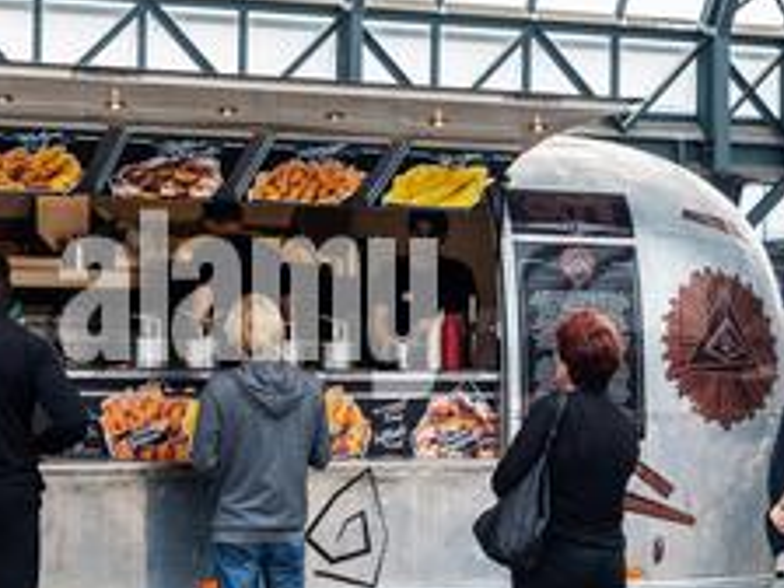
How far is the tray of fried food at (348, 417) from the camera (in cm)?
929.7
